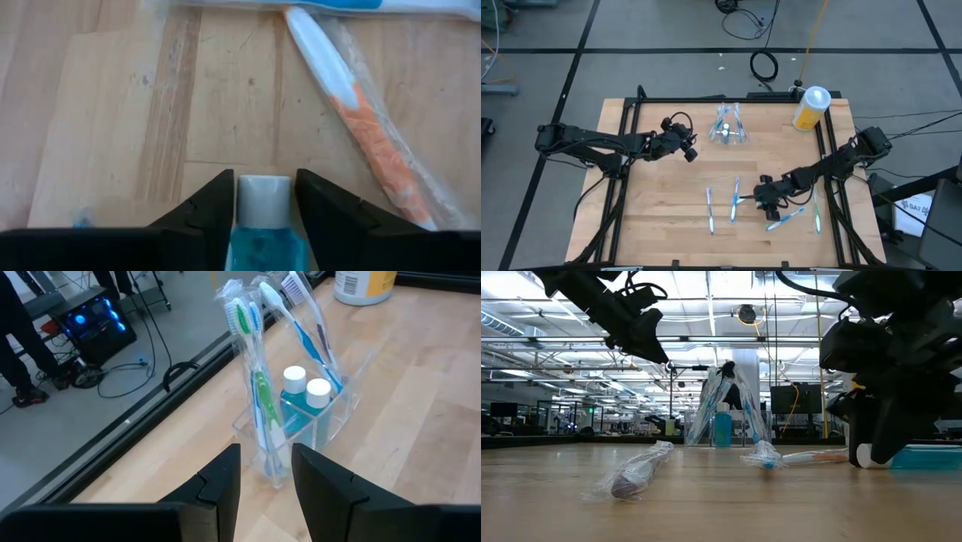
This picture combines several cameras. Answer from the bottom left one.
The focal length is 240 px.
- left or right the cup @ (315, 421): Right
